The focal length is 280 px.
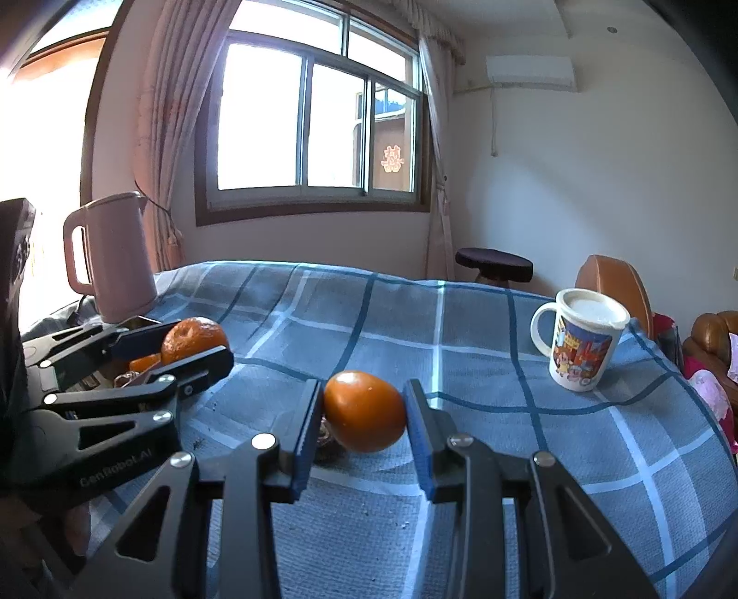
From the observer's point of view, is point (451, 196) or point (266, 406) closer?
point (266, 406)

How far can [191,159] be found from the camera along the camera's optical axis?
2.983ft

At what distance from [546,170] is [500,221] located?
64.0 centimetres

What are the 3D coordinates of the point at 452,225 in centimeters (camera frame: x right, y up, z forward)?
(86.7, 85.4, 247.7)

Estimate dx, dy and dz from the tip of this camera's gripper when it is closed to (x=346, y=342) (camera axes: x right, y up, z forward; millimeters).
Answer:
(-19, 4, 212)

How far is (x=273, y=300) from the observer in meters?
0.41

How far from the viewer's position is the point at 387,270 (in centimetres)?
210.7

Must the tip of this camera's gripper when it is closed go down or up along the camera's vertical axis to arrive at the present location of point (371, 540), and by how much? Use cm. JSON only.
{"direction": "down", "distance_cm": 9.4}

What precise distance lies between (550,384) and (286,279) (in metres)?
0.40

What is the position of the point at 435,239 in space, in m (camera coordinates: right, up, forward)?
(0.650, 0.662, 2.339)

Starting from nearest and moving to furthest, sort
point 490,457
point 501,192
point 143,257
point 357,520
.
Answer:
point 490,457 → point 357,520 → point 143,257 → point 501,192

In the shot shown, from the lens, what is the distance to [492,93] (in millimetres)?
1703

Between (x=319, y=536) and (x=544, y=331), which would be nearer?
(x=319, y=536)

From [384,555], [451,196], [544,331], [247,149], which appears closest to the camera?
[384,555]

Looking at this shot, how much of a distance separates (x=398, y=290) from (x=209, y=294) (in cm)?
31.3

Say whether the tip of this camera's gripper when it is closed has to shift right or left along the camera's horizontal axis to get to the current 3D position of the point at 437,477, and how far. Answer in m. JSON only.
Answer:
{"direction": "right", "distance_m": 0.020}

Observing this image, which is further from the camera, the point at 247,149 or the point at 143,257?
the point at 247,149

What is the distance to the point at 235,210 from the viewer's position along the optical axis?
3.801 ft

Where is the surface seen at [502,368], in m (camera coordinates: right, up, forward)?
(0.166, -0.062, 0.295)

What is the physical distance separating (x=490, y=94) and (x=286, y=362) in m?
2.76

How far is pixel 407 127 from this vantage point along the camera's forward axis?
1951 millimetres

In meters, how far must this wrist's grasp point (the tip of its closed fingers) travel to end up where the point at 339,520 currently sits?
0.09

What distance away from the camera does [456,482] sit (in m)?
0.06

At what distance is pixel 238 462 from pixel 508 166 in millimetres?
2604

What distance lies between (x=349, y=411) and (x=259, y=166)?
1.51m

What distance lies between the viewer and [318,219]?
1522mm

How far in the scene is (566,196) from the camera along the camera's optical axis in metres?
1.64
